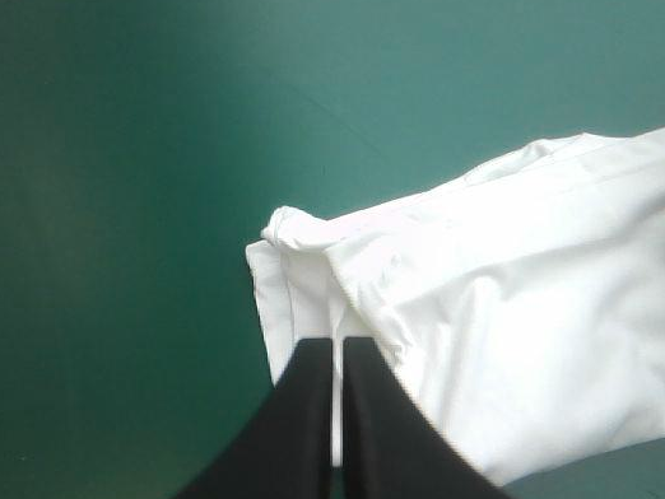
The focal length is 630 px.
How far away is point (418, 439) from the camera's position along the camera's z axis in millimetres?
83

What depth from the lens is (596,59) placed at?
1.423ft

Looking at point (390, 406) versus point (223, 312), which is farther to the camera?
point (223, 312)

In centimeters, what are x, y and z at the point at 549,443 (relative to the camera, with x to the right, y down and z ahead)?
(12.0, 10.7, 35.8)

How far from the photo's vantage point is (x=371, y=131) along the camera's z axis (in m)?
0.433

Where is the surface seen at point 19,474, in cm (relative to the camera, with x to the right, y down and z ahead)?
(-18.6, 13.4, 38.8)

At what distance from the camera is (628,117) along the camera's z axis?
419 millimetres

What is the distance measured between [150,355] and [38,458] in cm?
8.6

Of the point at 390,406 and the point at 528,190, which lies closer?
the point at 390,406

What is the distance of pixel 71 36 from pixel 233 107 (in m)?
0.146

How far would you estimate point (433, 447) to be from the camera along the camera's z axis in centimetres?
8.1

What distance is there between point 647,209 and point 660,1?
16.1 cm

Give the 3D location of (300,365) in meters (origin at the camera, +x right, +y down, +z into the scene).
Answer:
(-0.005, 0.019, 0.104)

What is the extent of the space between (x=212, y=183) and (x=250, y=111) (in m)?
0.061

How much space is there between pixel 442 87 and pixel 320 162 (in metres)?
0.102

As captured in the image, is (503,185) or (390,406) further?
(503,185)

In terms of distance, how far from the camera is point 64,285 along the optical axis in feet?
1.381

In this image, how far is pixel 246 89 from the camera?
452 mm

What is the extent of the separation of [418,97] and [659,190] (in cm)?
16.7

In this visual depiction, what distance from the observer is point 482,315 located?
0.373m

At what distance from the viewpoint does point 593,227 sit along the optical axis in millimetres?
397
